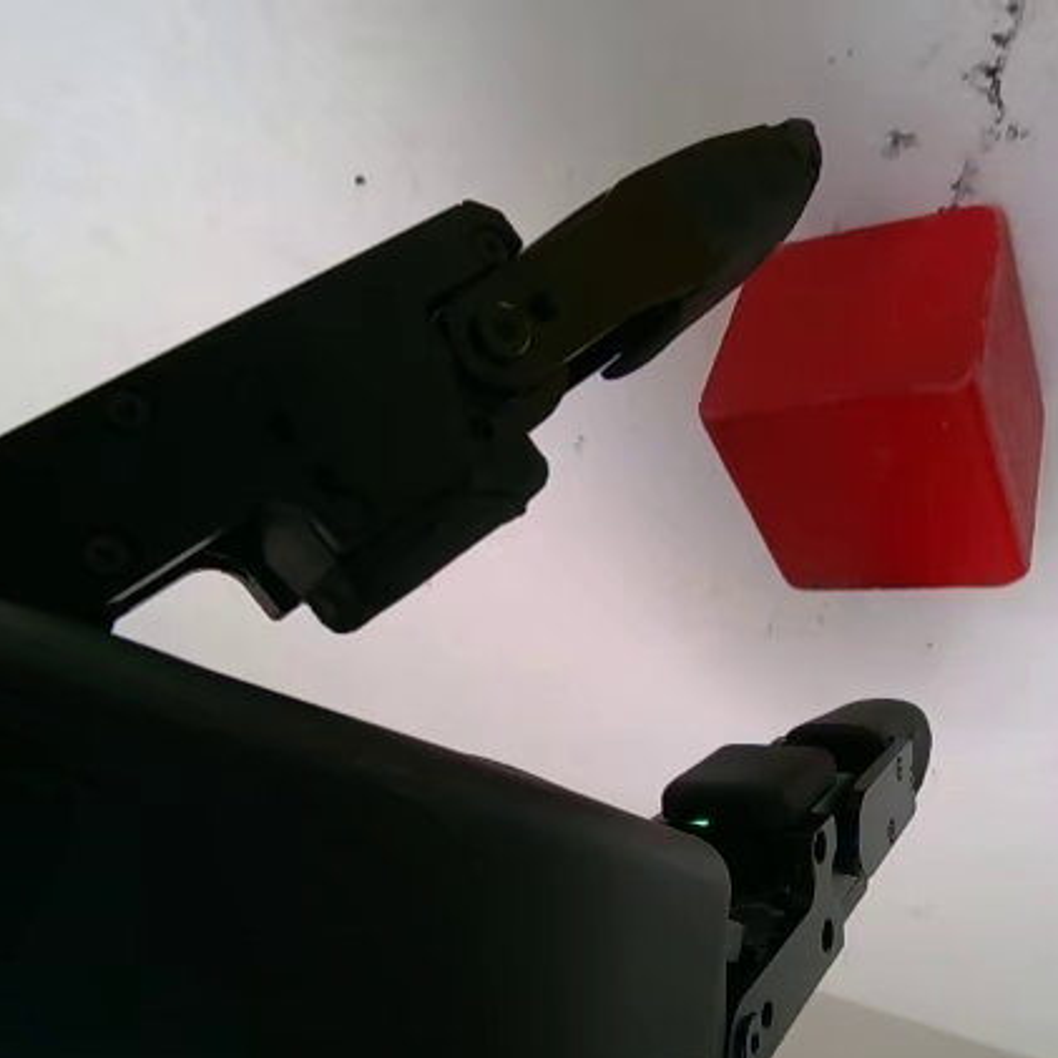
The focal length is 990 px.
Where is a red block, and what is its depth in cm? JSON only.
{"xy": [883, 400], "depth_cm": 15.6}
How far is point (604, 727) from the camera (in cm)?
40.4
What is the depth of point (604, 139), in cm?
18.8
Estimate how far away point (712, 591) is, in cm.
30.2
